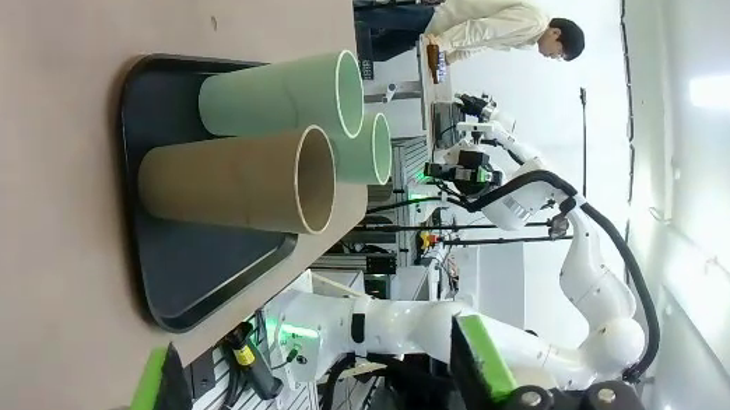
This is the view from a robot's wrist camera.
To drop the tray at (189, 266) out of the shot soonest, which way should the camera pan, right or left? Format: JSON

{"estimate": "right"}

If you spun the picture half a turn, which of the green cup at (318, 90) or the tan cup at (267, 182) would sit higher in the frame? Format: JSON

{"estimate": "the tan cup"}

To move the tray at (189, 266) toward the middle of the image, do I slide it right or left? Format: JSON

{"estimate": "right"}

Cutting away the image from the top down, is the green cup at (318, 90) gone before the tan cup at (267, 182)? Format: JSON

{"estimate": "yes"}

